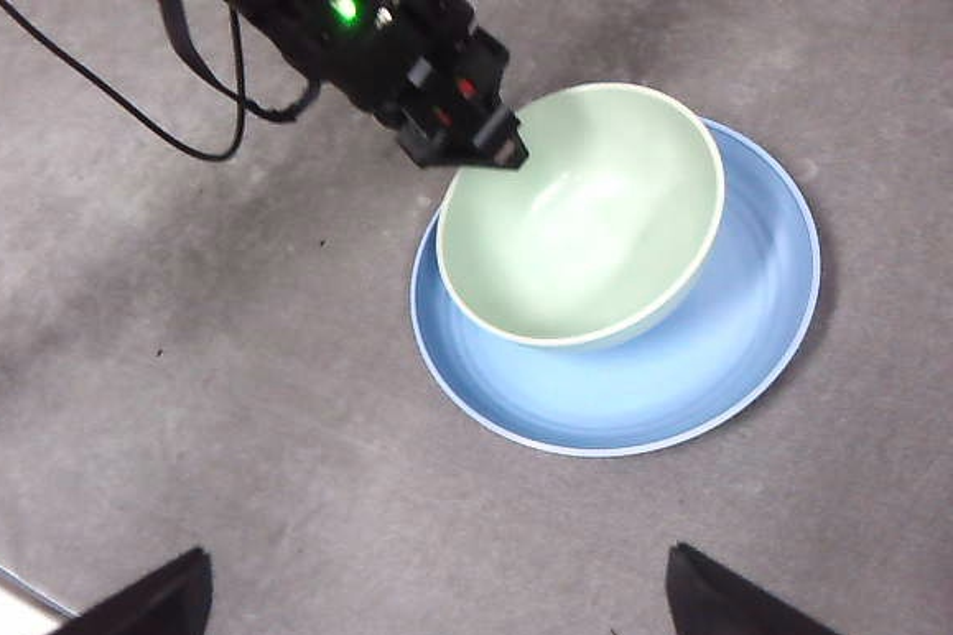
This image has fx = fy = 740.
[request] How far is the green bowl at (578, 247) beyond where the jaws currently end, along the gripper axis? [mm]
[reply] About 295mm, forward only.
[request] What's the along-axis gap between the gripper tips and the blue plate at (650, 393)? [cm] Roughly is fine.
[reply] 24cm forward.
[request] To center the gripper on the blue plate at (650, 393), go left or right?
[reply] Right for the blue plate at (650, 393).
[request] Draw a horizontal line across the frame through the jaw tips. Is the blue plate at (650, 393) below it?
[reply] No.
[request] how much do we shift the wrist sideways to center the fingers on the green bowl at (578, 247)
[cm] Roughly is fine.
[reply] From here, 7cm to the right.
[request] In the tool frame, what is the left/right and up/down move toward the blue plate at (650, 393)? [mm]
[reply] Move the gripper 103mm to the right and 60mm down.
